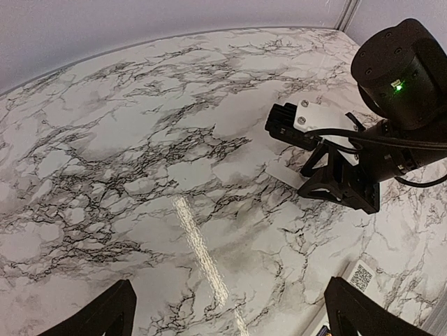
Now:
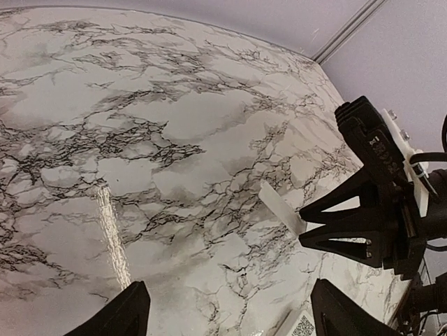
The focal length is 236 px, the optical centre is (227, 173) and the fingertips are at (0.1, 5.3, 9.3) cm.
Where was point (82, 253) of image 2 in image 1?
[167, 237]
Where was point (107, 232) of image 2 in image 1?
[184, 219]
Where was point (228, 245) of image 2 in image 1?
[284, 212]
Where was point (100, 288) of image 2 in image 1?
[185, 261]
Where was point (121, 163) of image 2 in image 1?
[185, 165]
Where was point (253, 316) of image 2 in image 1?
[314, 269]
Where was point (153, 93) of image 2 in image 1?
[197, 105]
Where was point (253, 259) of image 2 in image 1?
[308, 220]
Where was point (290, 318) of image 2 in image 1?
[349, 268]
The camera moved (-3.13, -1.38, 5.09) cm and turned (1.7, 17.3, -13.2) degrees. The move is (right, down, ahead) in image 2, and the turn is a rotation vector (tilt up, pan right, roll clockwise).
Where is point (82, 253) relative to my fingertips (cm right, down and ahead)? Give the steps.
Match in image 1: (167, 237)
Lens distortion: too large to triangulate
Estimated depth ≈ 16.6 cm
Right of the camera ≈ -12.3 cm
Down from the camera ≈ 6.8 cm
Offset = (right, down, depth) - fingertips = (-12.3, 6.8, 16.6) - (0.1, 5.3, 9.3) = (-12.4, 1.5, 7.3) cm
Would closing now pinch that exact spot? no
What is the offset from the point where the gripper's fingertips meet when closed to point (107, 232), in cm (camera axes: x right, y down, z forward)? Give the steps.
Match in image 1: (184, 219)
Lens distortion: too large to triangulate
Estimated depth ≈ 18.5 cm
Right of the camera ≈ -10.6 cm
Down from the camera ≈ 5.2 cm
Offset = (right, down, depth) - fingertips = (-10.6, 5.2, 18.5) - (0.1, 5.3, 9.3) = (-10.7, -0.1, 9.2) cm
Would closing now pinch that exact spot? no
